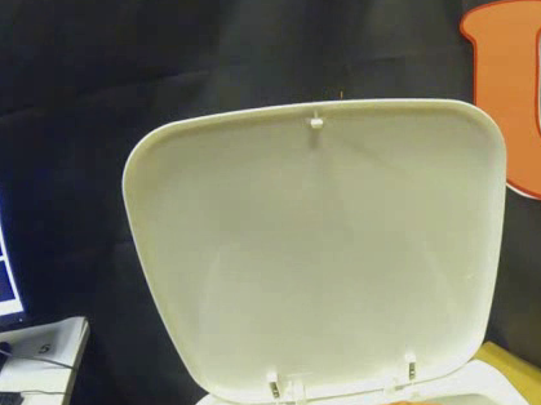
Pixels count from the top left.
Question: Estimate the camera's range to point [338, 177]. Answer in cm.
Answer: ~19.3 centimeters.

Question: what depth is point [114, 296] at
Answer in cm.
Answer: ~94.3 centimeters.

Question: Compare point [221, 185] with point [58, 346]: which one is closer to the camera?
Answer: Point [221, 185].

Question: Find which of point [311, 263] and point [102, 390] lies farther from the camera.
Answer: Point [102, 390].

